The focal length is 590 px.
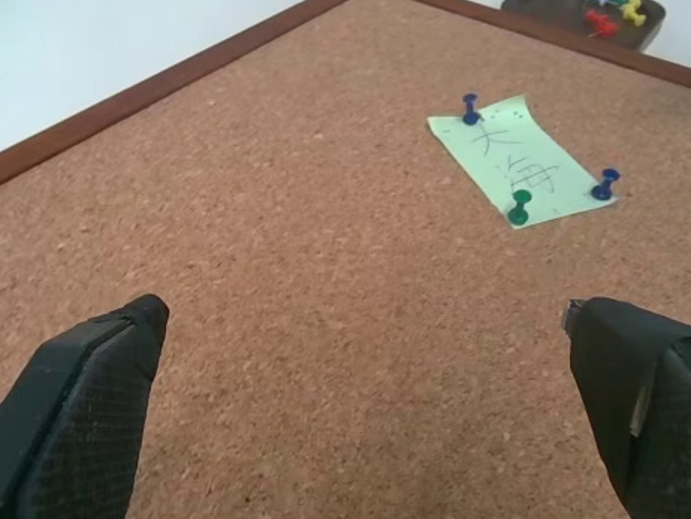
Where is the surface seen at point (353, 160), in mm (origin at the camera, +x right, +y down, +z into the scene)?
(3, -42, 250)

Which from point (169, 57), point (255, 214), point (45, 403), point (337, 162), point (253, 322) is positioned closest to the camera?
point (45, 403)

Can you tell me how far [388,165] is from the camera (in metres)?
0.249

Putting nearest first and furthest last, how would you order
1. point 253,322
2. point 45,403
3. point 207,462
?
point 45,403, point 207,462, point 253,322

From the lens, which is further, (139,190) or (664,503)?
(139,190)

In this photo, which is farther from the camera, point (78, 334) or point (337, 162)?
point (337, 162)

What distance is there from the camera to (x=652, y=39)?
358 mm

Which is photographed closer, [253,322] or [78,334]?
[78,334]

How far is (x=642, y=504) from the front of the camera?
0.079m

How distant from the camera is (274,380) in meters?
0.172

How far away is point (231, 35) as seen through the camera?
343mm

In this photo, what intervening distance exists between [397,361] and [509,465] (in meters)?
0.043

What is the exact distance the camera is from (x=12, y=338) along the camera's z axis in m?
0.177

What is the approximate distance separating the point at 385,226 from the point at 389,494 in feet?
0.335

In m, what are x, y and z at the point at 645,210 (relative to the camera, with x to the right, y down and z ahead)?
(0.118, -0.019, 0.237)

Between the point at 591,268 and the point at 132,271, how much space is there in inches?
6.34

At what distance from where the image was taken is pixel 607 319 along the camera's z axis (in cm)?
8.9

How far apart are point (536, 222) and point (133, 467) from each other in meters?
0.182

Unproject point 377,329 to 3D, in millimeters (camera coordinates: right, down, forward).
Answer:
(10, 22, 187)

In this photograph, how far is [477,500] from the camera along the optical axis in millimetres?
151

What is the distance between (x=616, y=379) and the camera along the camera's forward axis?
0.084m

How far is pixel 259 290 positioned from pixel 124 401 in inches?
4.51

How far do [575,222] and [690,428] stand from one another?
0.171 meters
